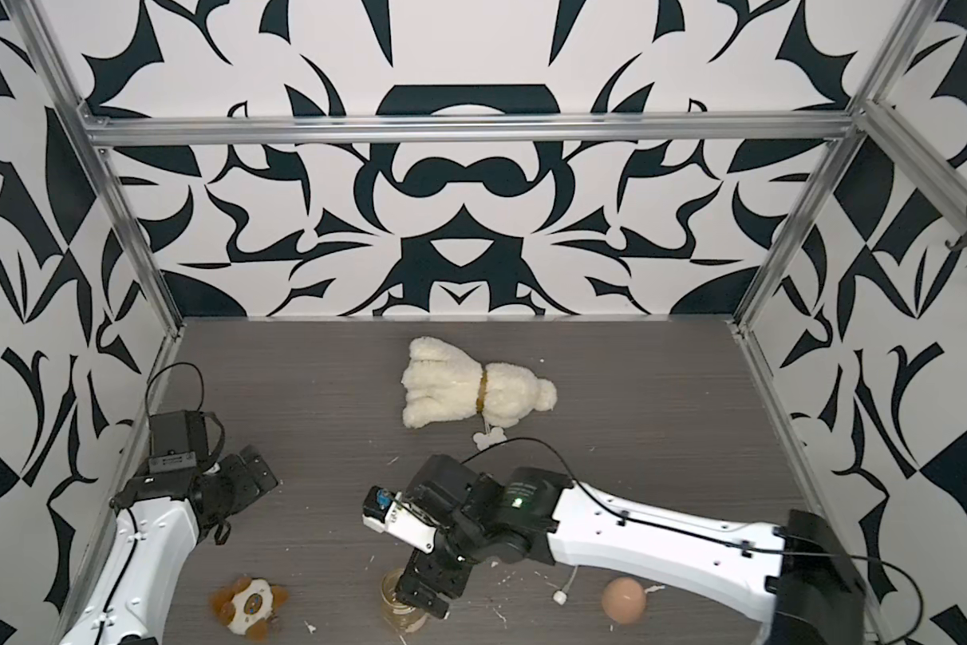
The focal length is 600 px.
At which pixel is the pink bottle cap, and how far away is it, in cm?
(623, 600), 84.1 cm
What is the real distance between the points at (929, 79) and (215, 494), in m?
1.084
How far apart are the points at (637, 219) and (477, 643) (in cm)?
77.4
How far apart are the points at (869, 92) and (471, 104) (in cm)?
58.9
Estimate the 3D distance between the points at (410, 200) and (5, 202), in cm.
59.2
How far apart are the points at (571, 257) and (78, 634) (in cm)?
98.6
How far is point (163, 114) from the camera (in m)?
0.947
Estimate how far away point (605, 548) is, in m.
0.517
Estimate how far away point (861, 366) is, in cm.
94.7
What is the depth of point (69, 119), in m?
0.914
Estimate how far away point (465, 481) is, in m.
0.605
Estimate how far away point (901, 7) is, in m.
0.832
